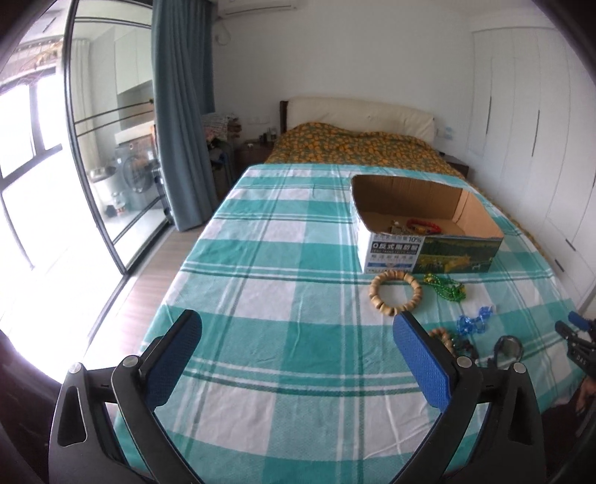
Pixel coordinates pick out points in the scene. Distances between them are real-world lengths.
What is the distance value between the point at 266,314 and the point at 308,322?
0.058 meters

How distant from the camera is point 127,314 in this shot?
1.128m

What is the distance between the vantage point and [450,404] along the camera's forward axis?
0.142 feet

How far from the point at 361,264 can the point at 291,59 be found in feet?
8.307

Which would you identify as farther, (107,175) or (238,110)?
(238,110)

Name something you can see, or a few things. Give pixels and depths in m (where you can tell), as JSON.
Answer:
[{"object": "red bead bracelet", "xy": [423, 224]}, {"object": "open cardboard box", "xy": [428, 246], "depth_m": 0.311}, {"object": "light wooden bead bracelet", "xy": [396, 293]}, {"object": "blue crystal chain", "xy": [473, 323]}]

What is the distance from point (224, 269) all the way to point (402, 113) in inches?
99.73

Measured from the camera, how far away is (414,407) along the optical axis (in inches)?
7.17

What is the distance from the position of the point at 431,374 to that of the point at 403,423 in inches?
7.34

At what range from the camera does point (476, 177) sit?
6.900 ft

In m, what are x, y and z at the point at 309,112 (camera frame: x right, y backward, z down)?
(0.140, -2.095, -1.395)

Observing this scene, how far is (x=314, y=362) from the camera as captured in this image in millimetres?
242

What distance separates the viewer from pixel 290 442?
0.544 feet

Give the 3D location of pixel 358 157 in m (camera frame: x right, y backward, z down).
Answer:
(0.538, -1.836, -0.770)

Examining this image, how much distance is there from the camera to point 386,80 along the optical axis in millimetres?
1900

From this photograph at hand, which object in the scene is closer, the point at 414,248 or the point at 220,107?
the point at 414,248

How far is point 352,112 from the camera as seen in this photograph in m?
2.043

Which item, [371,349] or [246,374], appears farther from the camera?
[371,349]
